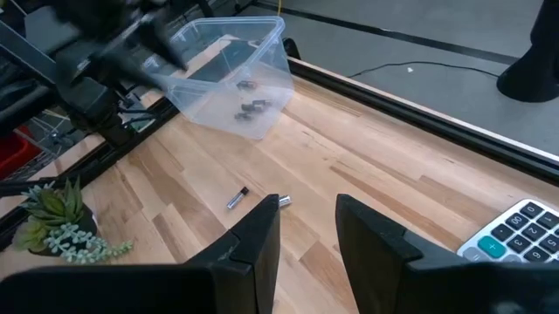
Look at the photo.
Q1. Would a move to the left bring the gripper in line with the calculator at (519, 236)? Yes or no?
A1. no

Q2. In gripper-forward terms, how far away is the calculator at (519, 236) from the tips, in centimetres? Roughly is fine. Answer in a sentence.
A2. Projected onto the approach axis, the distance from the fingertips to the calculator at (519, 236) comes to 16 centimetres.

